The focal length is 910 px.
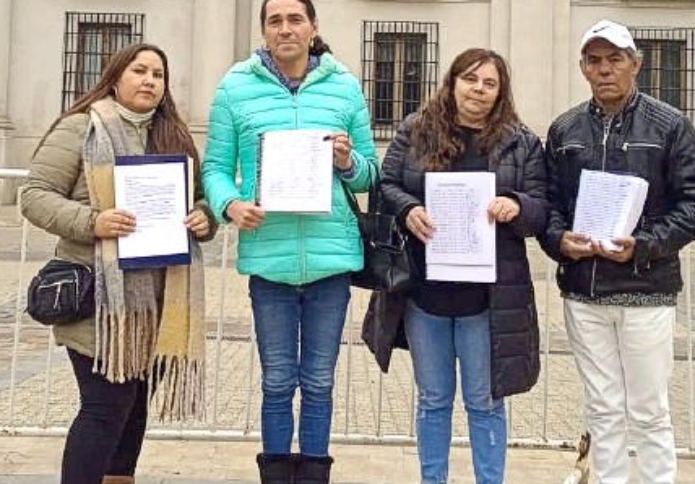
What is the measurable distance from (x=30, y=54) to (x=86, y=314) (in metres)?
19.3

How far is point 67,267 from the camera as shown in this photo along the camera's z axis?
350 centimetres

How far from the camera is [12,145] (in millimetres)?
20796

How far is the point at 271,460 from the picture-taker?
12.5 feet

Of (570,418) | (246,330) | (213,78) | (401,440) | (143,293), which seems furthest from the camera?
(213,78)

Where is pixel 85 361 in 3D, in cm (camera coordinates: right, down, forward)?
(-101, 46, 354)

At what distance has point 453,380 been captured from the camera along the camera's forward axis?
12.8 ft

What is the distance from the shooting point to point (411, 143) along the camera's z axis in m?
3.88

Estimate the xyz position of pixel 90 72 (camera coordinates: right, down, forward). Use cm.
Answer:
(-609, -402, 2122)

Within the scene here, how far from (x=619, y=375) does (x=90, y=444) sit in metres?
2.15

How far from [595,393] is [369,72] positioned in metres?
17.9

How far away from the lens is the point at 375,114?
21.3m

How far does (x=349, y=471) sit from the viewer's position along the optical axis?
16.1 feet

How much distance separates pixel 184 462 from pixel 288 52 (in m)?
2.49

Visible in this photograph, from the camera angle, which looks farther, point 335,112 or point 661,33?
point 661,33

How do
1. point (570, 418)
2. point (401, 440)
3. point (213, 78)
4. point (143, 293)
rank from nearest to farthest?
point (143, 293) → point (401, 440) → point (570, 418) → point (213, 78)

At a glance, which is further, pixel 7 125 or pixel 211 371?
pixel 7 125

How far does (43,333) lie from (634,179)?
6364 mm

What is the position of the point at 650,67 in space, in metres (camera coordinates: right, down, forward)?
(7.07, -4.07, 21.00)

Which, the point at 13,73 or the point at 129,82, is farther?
the point at 13,73

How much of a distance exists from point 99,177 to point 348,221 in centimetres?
101

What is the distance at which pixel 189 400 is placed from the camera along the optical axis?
3.77 meters

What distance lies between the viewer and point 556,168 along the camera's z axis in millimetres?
3922
